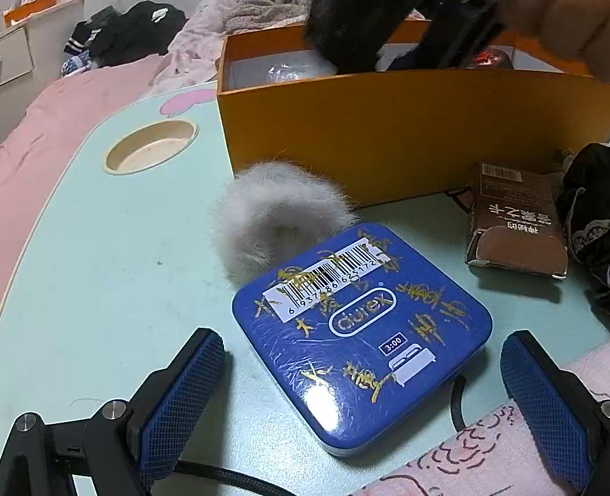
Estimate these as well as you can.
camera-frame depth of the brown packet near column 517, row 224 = 124 mm.
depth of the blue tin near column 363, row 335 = 100 mm.
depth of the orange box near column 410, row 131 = 141 mm.
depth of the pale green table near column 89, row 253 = 167 mm.
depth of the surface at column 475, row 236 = 126 mm.
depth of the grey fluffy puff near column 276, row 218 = 126 mm.
